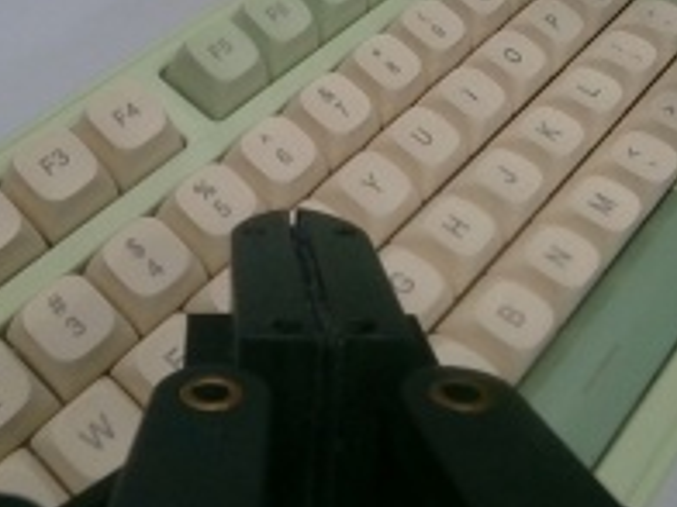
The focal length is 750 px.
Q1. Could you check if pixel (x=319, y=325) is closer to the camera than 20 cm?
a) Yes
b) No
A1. a

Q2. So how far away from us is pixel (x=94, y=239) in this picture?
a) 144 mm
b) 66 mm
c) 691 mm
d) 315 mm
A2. a

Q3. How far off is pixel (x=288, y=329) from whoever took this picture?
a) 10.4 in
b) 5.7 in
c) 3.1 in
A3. c

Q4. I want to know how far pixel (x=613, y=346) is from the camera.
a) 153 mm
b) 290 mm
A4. a

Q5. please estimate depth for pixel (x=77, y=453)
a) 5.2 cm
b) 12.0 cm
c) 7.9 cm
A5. b

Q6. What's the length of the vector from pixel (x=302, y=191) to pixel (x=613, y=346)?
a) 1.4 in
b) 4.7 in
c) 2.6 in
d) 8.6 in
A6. c

